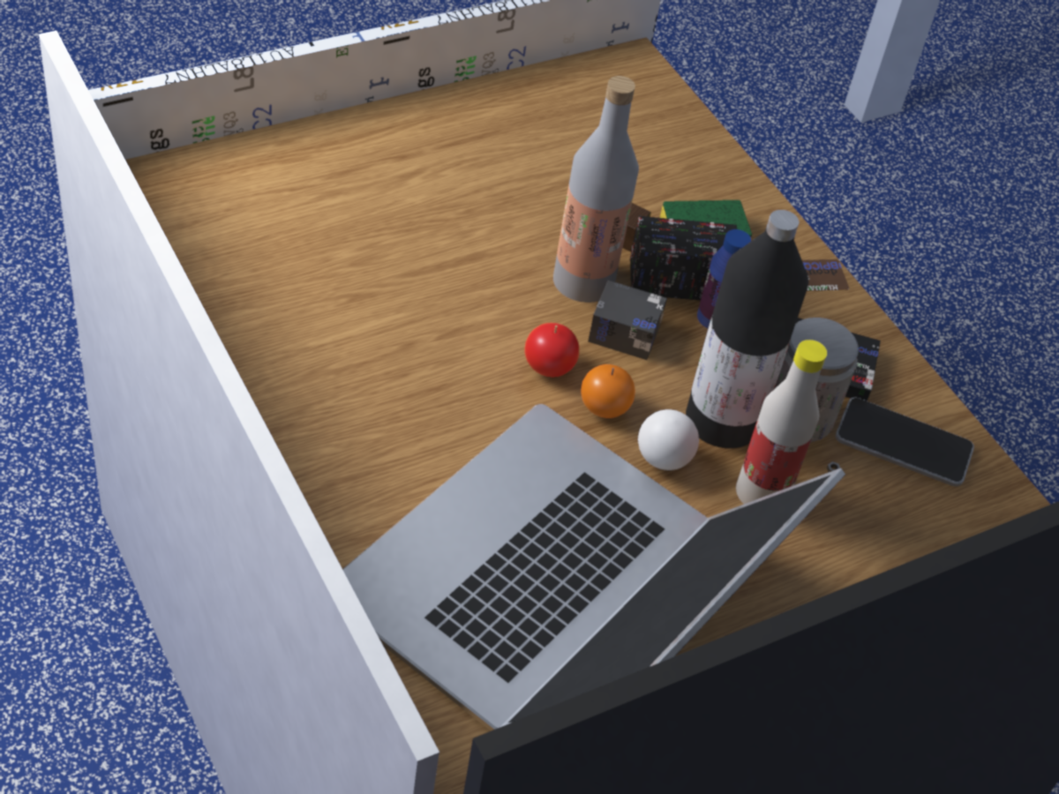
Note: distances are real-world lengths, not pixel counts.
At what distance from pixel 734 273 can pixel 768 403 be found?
0.141 metres

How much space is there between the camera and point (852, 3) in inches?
147.33

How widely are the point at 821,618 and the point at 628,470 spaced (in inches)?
21.29

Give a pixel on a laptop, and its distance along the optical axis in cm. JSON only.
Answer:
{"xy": [557, 570], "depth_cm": 172.9}

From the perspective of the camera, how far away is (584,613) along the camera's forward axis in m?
1.699

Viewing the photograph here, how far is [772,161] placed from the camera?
3344 mm

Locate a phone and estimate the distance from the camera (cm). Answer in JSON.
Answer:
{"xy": [905, 441], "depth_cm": 191.0}

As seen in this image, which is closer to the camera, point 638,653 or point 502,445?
point 638,653

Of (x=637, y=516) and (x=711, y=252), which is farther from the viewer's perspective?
(x=711, y=252)

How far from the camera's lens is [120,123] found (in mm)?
2044

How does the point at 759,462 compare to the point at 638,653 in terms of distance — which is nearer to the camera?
the point at 638,653

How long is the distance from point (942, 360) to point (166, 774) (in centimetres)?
155.9

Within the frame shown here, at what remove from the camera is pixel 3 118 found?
3.168 metres

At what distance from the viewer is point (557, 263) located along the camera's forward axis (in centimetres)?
200.6

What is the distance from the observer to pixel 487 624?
167.6cm

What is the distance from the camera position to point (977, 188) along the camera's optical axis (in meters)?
3.360

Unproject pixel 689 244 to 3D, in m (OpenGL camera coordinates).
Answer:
(0.192, 0.182, -1.993)

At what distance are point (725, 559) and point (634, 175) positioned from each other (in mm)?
506

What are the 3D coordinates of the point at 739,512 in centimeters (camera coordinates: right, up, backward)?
(21.8, -12.0, -173.0)
